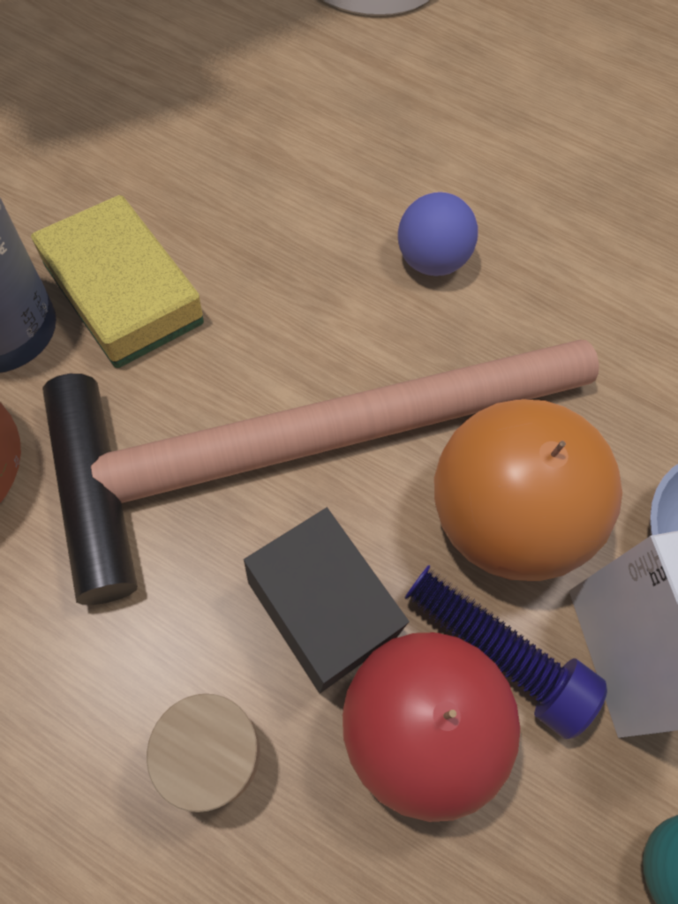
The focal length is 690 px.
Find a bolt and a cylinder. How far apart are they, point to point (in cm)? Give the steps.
Bolt: pixel (538, 674), depth ≈ 29.8 cm
Cylinder: pixel (202, 753), depth ≈ 26.3 cm
Offset across the image ≈ 13.9 cm
Depth offset = 29.8 − 26.3 = 3.5 cm
Distance = √(offset across the image² + depth offset²) = √(13.9² + 3.5²) = 14.3 cm
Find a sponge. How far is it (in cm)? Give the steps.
Position in the image: (119, 280)
Edge pixels: (76, 214), (165, 343)
Span in pixels = √((165 − 76)² + (343 − 214)²) = 157 px
True span ≈ 8.8 cm
Distance = focal length × true span ÷ span in pixels = 690 × 8.8 ÷ 157 = 38.7 cm
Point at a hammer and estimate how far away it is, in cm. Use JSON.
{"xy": [254, 445], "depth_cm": 33.4}
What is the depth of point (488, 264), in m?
0.423
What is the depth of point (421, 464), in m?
0.362
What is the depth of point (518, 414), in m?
0.297
